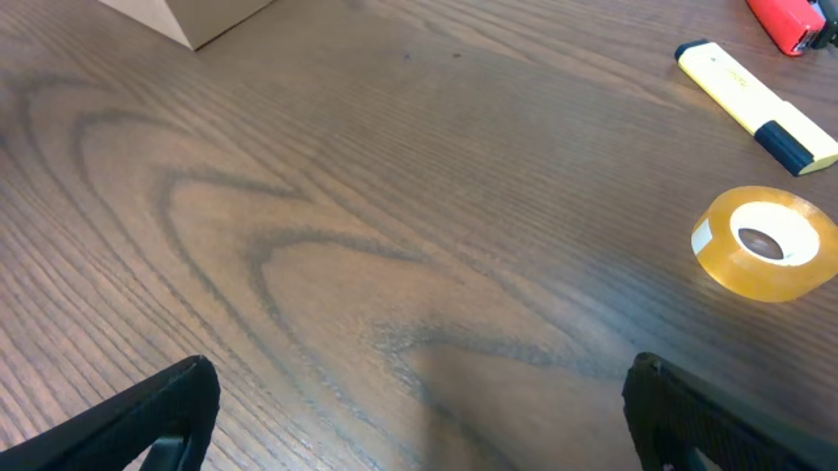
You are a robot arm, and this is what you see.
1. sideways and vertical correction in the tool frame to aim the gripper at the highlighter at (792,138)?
0.207 m right, 0.023 m up
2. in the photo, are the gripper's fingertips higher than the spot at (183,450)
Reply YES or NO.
YES
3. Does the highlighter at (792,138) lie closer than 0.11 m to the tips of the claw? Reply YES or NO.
NO
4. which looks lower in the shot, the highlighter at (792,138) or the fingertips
the fingertips
